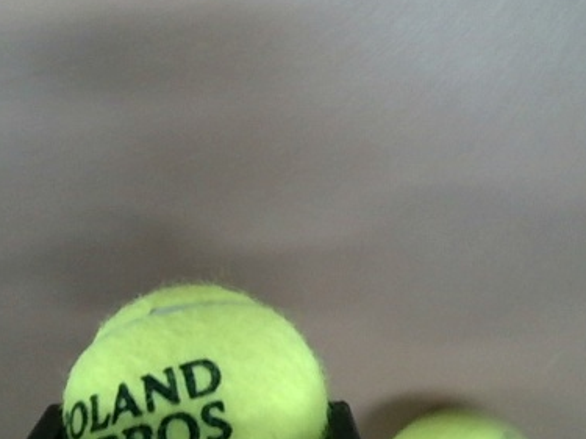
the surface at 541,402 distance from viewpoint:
27.7 centimetres
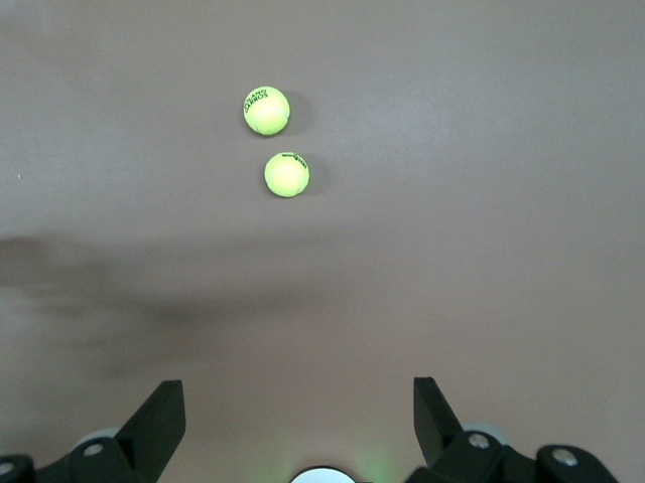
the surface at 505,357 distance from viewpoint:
67.5 centimetres
